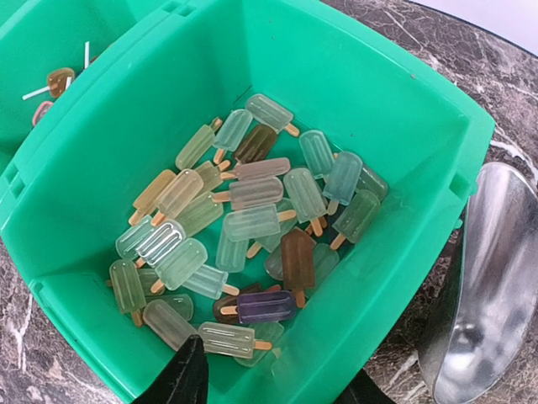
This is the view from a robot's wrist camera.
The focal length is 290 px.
Q: Along the direction of approach, how far does the green three-compartment bin at pixel (183, 62) lie ahead of the tips? No need to be exact.
A: 57 millimeters.
Q: Given the gripper's current pointing direction, how far ahead of the fingertips is the metal scoop at pixel (481, 319)? No need to be exact.
A: 10 millimeters.
Q: Tell me if the metal scoop at pixel (481, 319) is further right than the fingers.
A: Yes.
Q: You're looking through the wrist camera. How would you move to aim straight at the green three-compartment bin at pixel (183, 62)? No need to be exact.
A: Left 32 millimeters, then up 93 millimeters.
